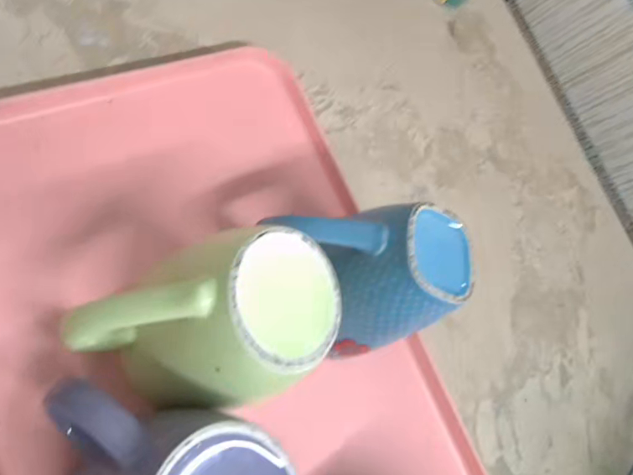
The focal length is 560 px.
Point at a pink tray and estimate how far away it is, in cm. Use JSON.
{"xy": [41, 192], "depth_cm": 30.4}
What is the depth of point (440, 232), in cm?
31.1
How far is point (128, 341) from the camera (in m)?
0.269
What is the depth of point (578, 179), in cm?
63.7
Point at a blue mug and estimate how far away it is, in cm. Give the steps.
Location: (399, 252)
Edges: (359, 213), (402, 337)
Apparent size = √((402 - 359)² + (337 - 213)²) = 131 px
True size ≈ 6.9 cm
Depth = focal length · true size / apparent size = 560 · 6.9 / 131 = 29.5 cm
